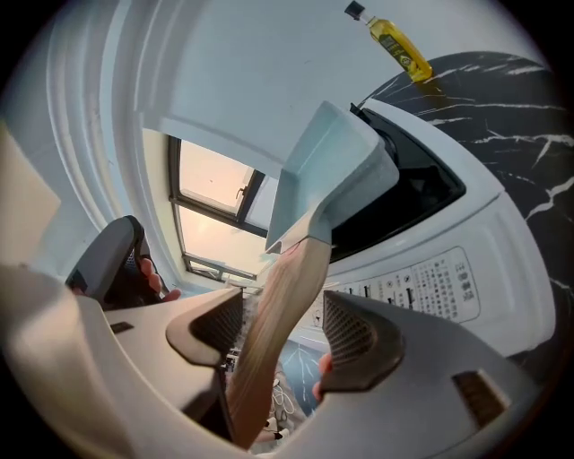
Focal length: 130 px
**Ranking the surface at (219,142) and the surface at (177,239) by distance from the camera, which comes out farther?**
The surface at (177,239) is further away.

**Estimate how far from the lens the handle at (282,295) is. Roughly is fine.**
About 0.06 m from the camera.

**Where along the depth axis is the surface at (265,160), counting from the camera? Roughly is fine.**
About 0.78 m.

**Is the surface at (218,277) farther from the camera than the surface at (375,242)?**
yes

**How much distance separates the camera from the surface at (306,328)? Roughly is fine.**
Roughly 0.14 m from the viewpoint.

